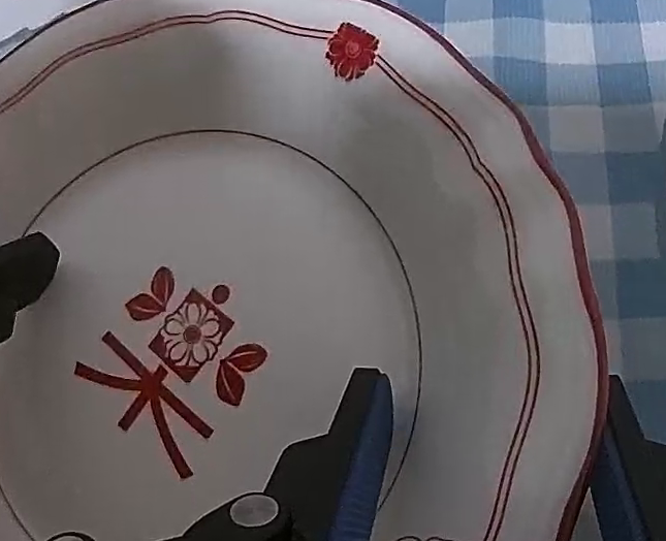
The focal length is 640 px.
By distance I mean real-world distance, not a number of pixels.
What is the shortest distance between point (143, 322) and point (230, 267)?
0.083 feet

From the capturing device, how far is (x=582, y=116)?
0.152 metres

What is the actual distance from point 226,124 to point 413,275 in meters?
0.061

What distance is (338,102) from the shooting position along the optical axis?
0.459 feet

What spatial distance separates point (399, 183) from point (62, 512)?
0.110 m

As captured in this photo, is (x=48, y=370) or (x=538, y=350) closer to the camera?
(x=538, y=350)

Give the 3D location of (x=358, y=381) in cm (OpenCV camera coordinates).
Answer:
(0.4, 2.0, 11.5)

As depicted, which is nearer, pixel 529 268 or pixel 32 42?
pixel 529 268

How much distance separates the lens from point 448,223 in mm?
124

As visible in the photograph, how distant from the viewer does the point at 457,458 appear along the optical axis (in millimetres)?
107

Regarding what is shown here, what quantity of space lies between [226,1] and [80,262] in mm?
73

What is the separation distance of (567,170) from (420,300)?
53 millimetres

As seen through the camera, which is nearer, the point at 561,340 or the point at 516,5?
the point at 561,340

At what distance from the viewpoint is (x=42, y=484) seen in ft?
0.451

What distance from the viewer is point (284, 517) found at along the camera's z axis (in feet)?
0.263

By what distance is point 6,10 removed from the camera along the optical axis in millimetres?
207

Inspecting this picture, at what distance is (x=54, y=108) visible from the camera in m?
0.152

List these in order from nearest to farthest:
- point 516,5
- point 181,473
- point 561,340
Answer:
point 561,340 < point 181,473 < point 516,5

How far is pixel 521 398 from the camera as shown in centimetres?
10.1

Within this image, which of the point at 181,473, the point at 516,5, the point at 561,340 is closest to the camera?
the point at 561,340

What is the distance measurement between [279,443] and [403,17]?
0.096 meters

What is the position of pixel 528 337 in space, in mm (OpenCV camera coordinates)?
(33, 12, 104)

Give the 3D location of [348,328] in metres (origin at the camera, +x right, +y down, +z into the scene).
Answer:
(0.003, 0.012, 0.136)
